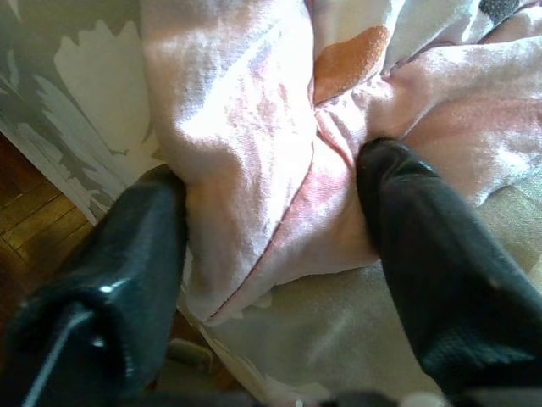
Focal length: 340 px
| the surface at <364, 164> depth | 3.6 inches. |
| the surface at <181, 142> depth | 2.7 inches. |
| the surface at <373, 318> depth | 4.1 inches. |
| the surface at <506, 189> depth | 3.9 inches. |
| the surface at <348, 136> depth | 3.7 inches. |
